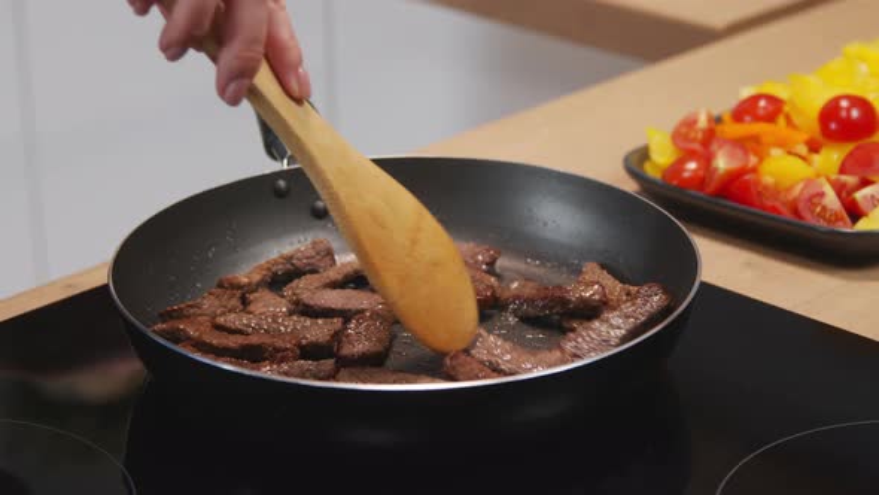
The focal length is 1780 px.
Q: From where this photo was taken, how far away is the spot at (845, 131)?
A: Estimated at 1.031m.
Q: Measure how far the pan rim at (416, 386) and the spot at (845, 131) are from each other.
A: I'd say 0.404m.
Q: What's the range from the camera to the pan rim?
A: About 0.734m from the camera.
